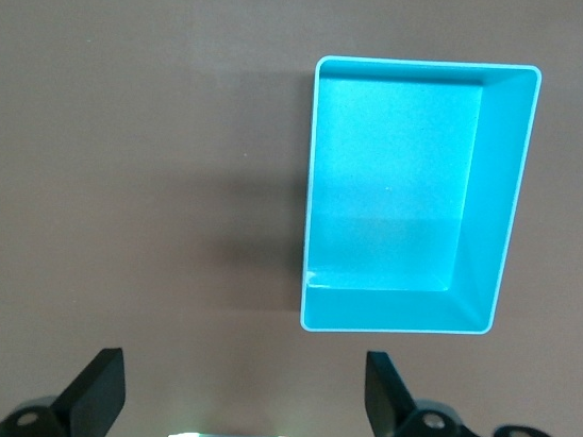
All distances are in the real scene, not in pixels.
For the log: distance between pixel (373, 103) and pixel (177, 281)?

36.7cm

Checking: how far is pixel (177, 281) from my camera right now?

59.0cm

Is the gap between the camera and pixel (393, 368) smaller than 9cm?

no

